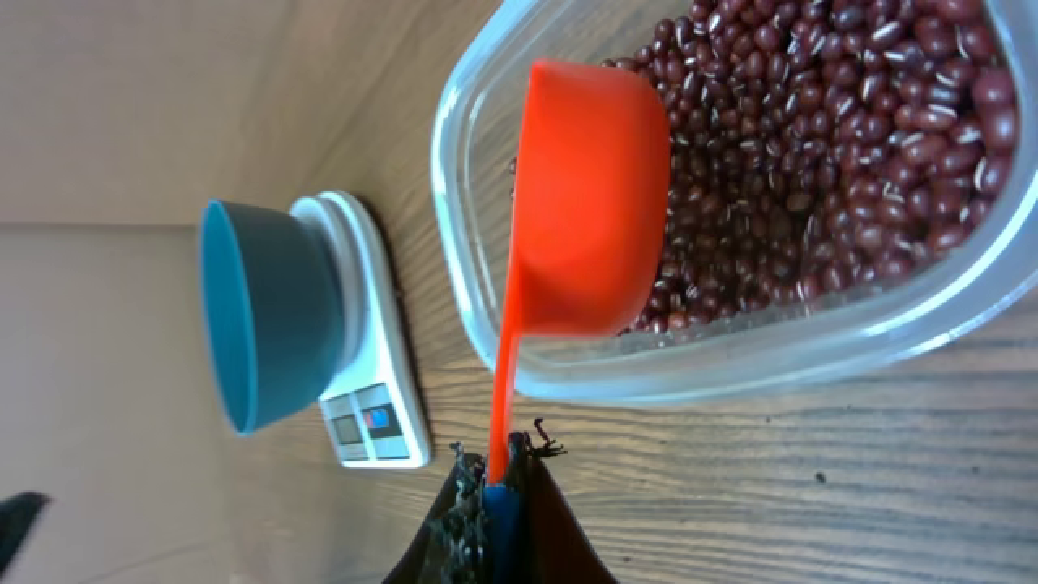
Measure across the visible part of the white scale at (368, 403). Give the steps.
Physical span ~ 21.1 cm
Opposite edges: (323, 193), (384, 467)
Span in the image = sqrt((384 - 323)**2 + (467 - 193)**2) = 281 px
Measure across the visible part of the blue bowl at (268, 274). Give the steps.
Physical span ~ 13.7 cm
Opposite edges: (259, 209), (287, 416)
Span in the image = sqrt((287 - 259)**2 + (416 - 209)**2) = 209 px
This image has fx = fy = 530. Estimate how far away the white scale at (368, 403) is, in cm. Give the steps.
Distance = focal length * physical span / span in the image = 530 * 21.1 / 281 = 39.8 cm
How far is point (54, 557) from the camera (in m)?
0.861
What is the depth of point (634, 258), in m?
0.100
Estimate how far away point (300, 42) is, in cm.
49.8
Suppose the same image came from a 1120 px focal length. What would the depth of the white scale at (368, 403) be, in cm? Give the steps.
Distance = focal length * physical span / span in the image = 1120 * 21.1 / 281 = 84.1 cm
